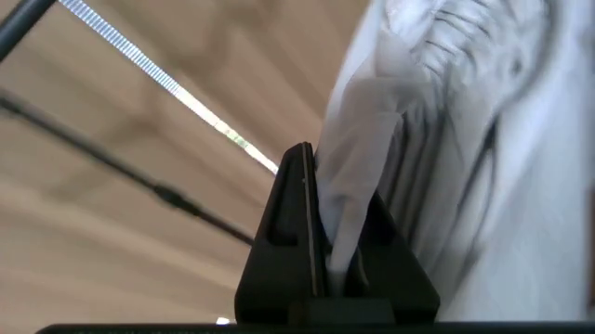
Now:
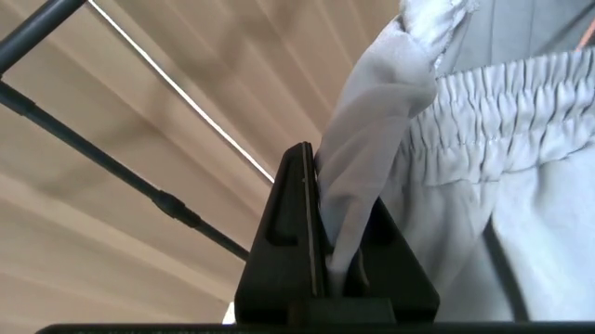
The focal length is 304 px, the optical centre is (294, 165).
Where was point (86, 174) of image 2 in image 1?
[90, 178]
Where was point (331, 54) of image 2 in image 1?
[322, 36]
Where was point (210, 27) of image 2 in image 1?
[196, 19]
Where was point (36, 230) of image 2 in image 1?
[47, 237]
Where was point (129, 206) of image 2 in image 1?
[135, 206]
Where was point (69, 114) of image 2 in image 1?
[65, 119]
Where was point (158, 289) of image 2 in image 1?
[172, 287]
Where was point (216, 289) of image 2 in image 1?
[230, 284]
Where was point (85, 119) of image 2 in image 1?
[81, 122]
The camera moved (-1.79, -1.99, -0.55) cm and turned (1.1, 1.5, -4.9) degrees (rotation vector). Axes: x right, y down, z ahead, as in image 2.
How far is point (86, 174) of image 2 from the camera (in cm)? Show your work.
Match in image 1: (90, 178)
Lens distortion: small
With the camera's turn undone = (90, 178) rotated by (-1.1, -1.5, 4.9) degrees = (78, 166)
Disparity in x = 78 - 86 = -8 px, too small to triangulate
Depth ≈ 72.2 cm
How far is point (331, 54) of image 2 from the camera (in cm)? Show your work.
Match in image 1: (322, 36)
Lens distortion: small
With the camera's turn undone = (322, 36) rotated by (-1.1, -1.5, 4.9) degrees = (324, 46)
Disparity in y = 46 - 54 = -8 px, too small to triangulate
Depth ≈ 77.5 cm
